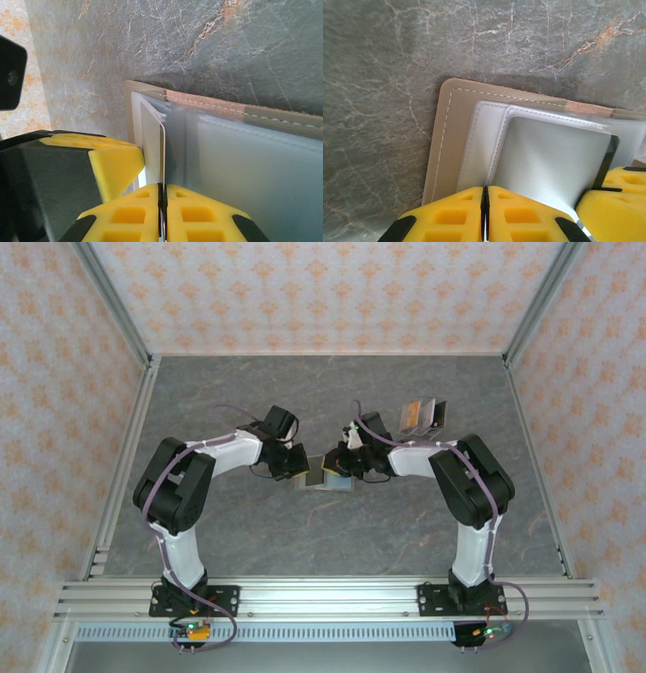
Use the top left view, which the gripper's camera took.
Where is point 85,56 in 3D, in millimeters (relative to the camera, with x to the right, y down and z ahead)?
(-84, -68, 212)

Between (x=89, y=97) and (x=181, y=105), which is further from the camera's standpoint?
(x=89, y=97)

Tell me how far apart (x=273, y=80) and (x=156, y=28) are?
7.1cm

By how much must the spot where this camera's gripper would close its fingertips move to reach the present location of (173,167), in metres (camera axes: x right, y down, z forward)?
(0.006, -0.008, 0.020)

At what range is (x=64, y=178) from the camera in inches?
4.13

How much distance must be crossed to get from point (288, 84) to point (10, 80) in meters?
0.153

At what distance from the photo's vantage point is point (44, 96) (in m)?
0.566

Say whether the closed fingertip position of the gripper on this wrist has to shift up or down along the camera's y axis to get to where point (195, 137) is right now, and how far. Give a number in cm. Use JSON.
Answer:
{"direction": "up", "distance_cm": 2.6}

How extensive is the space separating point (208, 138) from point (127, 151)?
0.054 metres

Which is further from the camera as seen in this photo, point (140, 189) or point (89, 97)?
point (89, 97)

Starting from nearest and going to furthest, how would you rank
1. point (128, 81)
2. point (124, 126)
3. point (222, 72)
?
1. point (222, 72)
2. point (128, 81)
3. point (124, 126)

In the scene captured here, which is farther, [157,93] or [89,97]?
[89,97]

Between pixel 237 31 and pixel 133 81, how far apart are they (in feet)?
0.276

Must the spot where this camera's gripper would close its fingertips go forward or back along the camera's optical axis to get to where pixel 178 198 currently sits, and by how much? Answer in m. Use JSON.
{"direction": "back", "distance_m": 0.019}

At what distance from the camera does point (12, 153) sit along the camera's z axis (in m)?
0.101

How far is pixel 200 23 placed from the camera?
88mm

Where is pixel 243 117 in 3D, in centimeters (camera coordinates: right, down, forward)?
(3.2, 0.0, 8.0)

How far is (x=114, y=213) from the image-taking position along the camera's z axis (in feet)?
0.216

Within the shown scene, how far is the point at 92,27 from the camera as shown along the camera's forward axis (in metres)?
0.181

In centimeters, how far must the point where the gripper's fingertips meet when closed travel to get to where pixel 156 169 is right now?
2.1

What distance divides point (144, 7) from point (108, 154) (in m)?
0.089

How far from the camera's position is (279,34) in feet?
0.212

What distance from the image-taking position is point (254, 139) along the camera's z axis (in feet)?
0.251

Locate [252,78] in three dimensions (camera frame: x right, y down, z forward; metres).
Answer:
(0.034, -0.015, 0.075)

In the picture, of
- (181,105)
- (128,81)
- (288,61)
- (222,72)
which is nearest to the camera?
(288,61)

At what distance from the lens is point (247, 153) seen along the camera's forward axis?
79mm

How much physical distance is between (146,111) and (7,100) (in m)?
0.090
